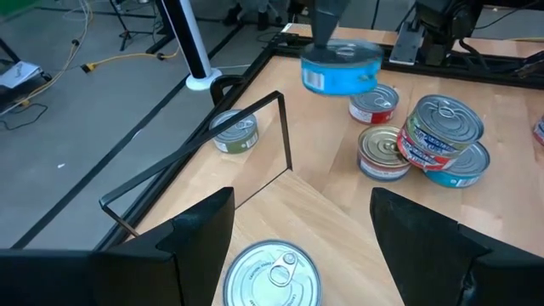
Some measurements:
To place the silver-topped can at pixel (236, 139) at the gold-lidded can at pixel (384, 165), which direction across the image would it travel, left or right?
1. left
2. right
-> 2. right
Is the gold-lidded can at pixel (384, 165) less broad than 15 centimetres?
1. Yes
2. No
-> 1. Yes
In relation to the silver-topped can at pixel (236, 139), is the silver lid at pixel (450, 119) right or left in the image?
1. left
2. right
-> 2. right
